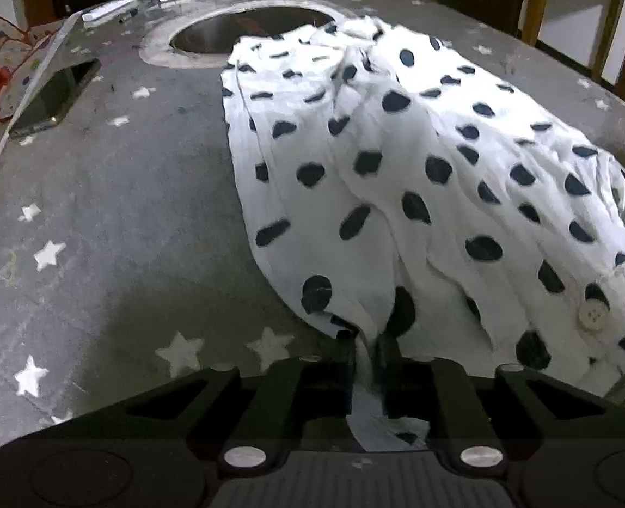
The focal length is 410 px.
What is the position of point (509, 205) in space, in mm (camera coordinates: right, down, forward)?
(114, -28, 214)

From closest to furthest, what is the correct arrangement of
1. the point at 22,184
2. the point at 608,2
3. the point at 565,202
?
the point at 565,202, the point at 22,184, the point at 608,2

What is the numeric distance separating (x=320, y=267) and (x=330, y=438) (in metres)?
0.083

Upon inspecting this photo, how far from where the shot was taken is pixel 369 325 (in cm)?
17.5

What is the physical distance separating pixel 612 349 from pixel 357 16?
1.781ft

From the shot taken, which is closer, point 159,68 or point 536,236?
point 536,236

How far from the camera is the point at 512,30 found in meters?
2.097

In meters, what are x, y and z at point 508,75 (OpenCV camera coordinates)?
(0.213, -0.199, 0.379)

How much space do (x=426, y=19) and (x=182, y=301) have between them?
0.535 metres

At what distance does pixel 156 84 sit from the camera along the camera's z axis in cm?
38.6

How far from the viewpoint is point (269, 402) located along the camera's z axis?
3.23 inches

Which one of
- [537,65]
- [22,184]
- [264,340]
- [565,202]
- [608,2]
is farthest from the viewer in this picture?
[608,2]

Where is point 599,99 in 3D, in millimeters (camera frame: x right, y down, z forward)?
(325, -179, 355)

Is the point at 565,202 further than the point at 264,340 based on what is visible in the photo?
Yes

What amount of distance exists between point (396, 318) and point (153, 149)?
0.233 metres

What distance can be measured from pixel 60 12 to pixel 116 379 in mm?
3725

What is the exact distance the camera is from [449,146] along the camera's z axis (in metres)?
0.236

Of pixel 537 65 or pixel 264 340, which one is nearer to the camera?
pixel 264 340

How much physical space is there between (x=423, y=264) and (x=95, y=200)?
22.8cm

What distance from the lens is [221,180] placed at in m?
0.266

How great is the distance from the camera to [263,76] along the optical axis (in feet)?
1.184

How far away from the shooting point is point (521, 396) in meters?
0.074

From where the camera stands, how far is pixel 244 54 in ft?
1.309
